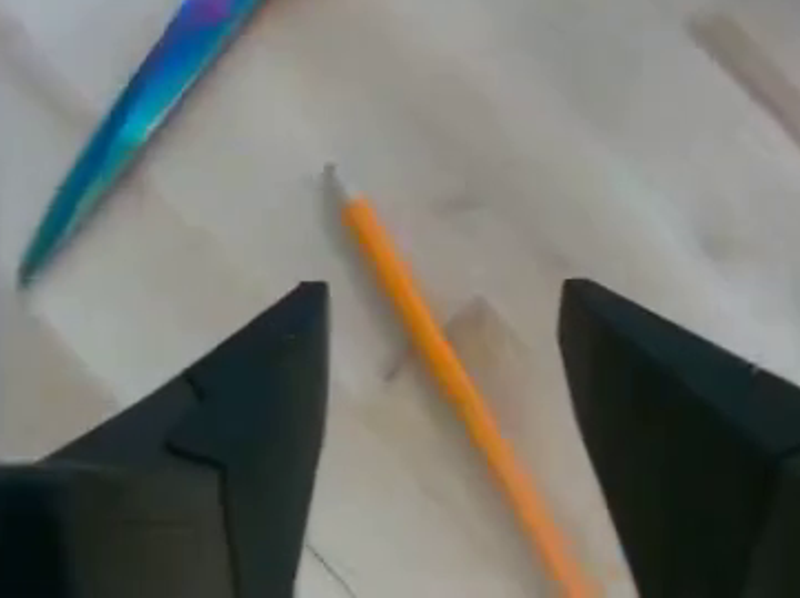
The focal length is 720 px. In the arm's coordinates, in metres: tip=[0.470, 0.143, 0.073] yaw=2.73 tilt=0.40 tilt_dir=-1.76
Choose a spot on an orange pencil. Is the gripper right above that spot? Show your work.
Orange pencil: at (448, 382)
Where the gripper would land: (459, 277)
Error right in the picture ≈ -0.003 m
Error up in the picture ≈ -0.026 m
Picture right, in the arm's axes = (cos(yaw), sin(yaw)) = (cos(2.73), sin(2.73)) = (-0.916, 0.400)
Picture up, in the arm's axes = (-sin(yaw), cos(yaw)) = (-0.400, -0.916)
Move = error right × picture right + error up × picture up = -0.003 × (-0.916, 0.400) + (-0.026) × (-0.400, -0.916) = (0.013, 0.023) m
Target = tip + move = (0.470, 0.143) + (0.013, 0.023) = (0.483, 0.166) m
Distance to move = √(0.013² + 0.023²) = 0.026 m
Lined up (within 0.02 m)? 0.026 ≥ 0.02, so no
